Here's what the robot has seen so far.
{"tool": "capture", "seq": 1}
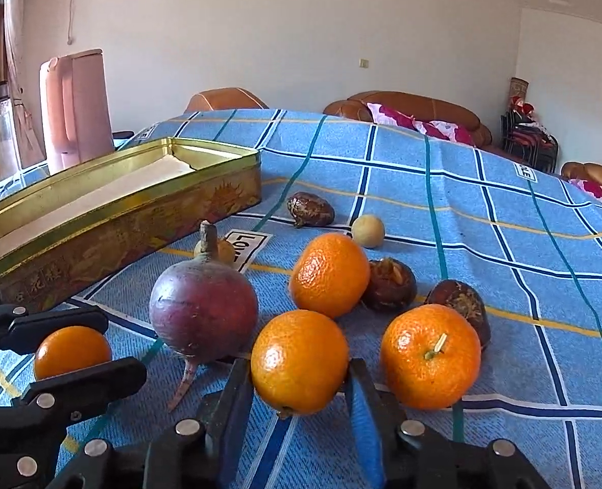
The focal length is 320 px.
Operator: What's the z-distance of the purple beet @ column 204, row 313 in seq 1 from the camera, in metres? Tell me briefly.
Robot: 0.121 m from the camera.
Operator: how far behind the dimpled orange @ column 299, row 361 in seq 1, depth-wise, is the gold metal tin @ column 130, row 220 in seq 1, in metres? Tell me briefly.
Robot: I'd say 0.108 m.
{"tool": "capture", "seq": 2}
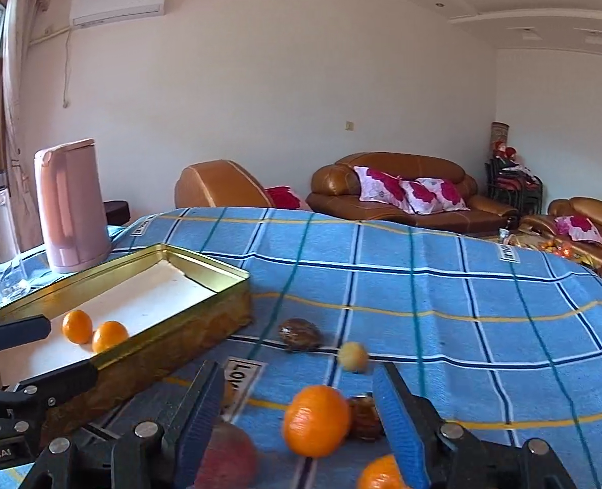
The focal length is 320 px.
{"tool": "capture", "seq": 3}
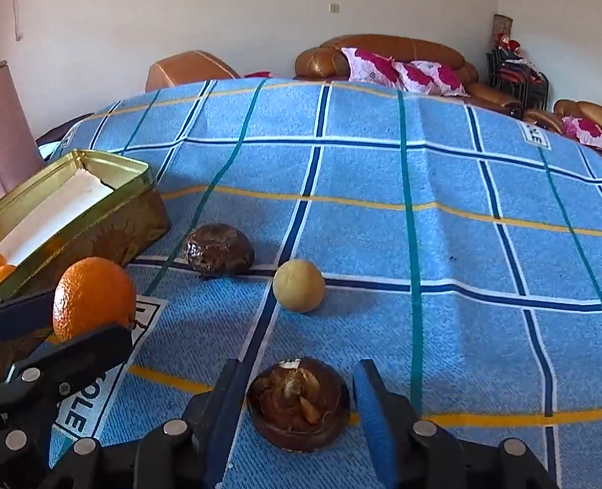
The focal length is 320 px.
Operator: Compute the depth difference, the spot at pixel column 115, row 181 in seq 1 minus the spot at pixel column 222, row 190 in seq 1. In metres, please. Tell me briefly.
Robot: 0.084 m behind.
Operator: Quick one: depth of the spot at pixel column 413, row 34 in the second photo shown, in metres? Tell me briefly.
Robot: Depth: 2.812 m.
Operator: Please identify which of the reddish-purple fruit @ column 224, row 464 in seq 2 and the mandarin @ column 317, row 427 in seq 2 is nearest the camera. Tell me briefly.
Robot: The reddish-purple fruit is nearer the lens.
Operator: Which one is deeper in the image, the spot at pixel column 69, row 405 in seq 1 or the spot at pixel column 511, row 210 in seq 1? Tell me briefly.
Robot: The spot at pixel column 511, row 210 in seq 1, it's more distant.
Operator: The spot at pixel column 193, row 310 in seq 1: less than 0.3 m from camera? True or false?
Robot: True
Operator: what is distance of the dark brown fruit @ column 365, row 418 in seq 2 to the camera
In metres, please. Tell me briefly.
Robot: Roughly 0.181 m.
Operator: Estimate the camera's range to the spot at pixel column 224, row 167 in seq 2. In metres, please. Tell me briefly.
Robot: Depth: 1.536 m.
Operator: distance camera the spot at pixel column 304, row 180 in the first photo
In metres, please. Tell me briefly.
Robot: 0.353 m.
